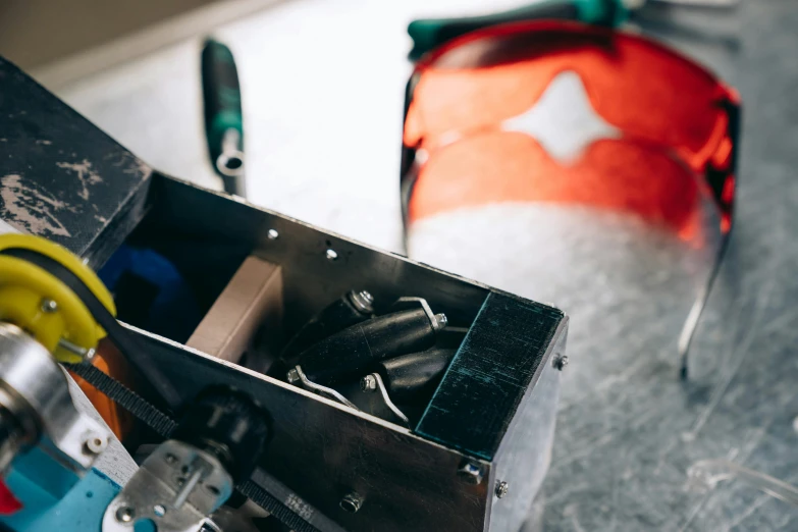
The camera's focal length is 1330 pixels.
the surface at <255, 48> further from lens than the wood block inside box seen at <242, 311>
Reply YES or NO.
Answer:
YES
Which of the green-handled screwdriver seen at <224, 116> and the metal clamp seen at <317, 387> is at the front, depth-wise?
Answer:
the metal clamp
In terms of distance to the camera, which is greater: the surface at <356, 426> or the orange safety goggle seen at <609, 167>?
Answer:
the orange safety goggle seen at <609, 167>
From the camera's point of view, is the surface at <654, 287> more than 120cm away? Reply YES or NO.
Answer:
NO
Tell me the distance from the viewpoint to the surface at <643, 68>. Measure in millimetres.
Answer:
about 616mm
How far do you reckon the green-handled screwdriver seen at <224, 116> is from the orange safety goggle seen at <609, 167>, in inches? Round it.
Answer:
about 7in
